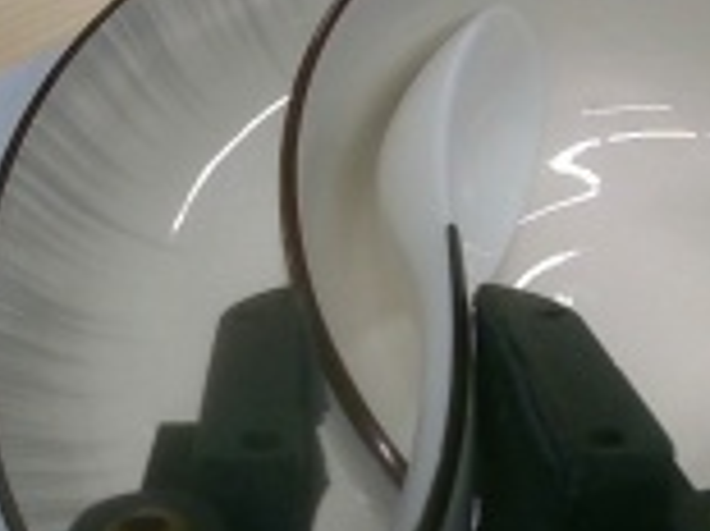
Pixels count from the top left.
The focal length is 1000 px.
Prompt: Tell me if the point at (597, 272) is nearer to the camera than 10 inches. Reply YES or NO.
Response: YES

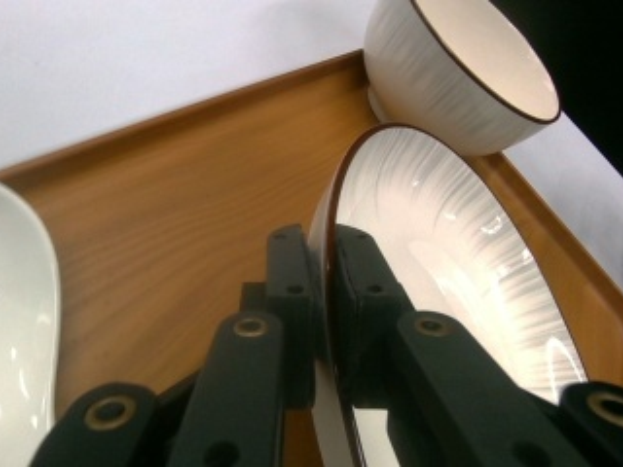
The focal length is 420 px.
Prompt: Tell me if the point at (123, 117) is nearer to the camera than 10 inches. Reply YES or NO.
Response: YES

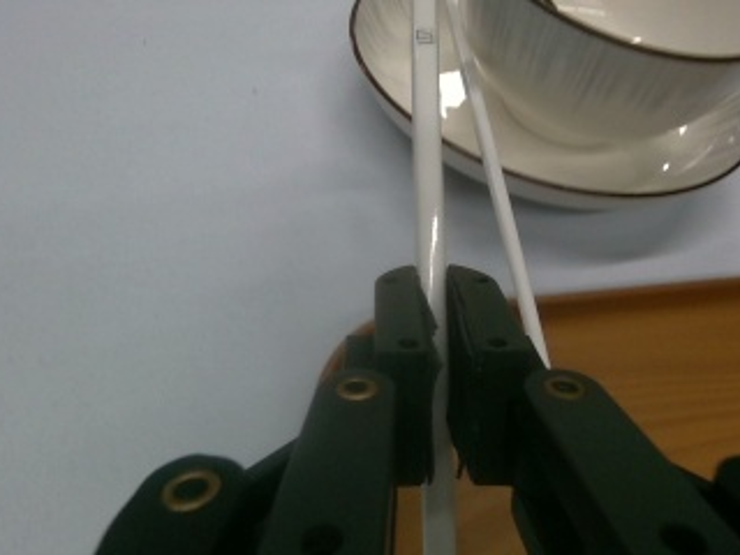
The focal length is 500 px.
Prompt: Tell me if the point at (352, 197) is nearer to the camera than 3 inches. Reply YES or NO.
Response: NO

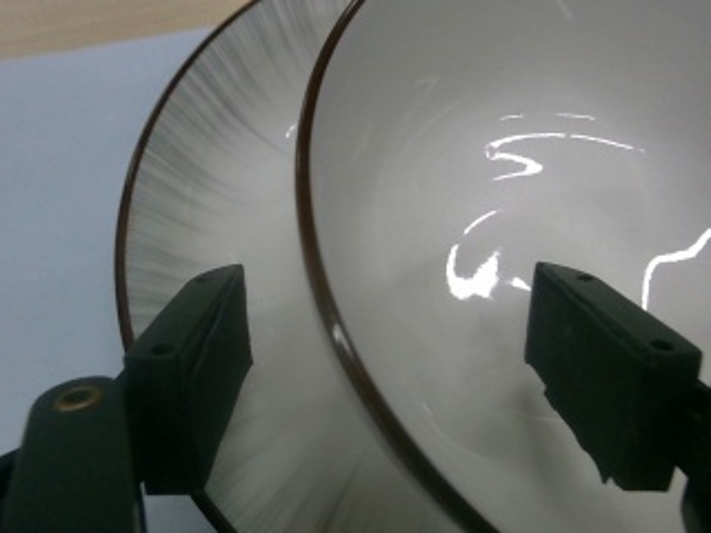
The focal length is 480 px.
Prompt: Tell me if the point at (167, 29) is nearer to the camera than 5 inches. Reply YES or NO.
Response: NO

